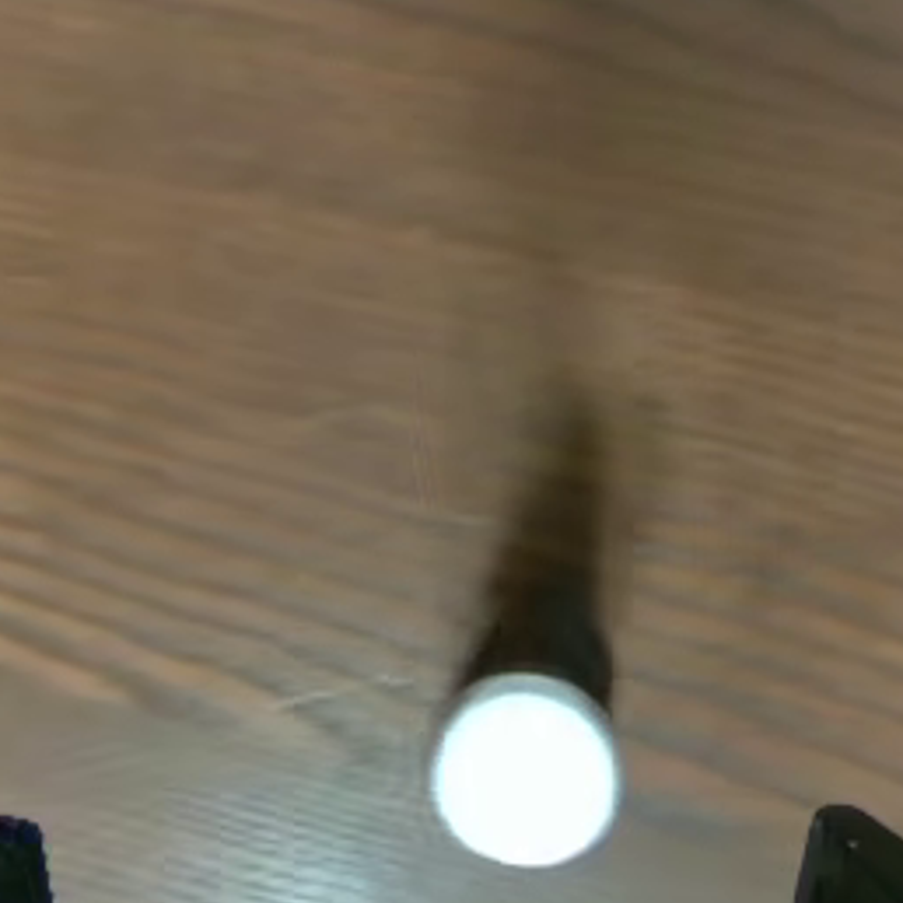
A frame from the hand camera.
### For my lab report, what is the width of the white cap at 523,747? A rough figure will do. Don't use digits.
Three centimetres.

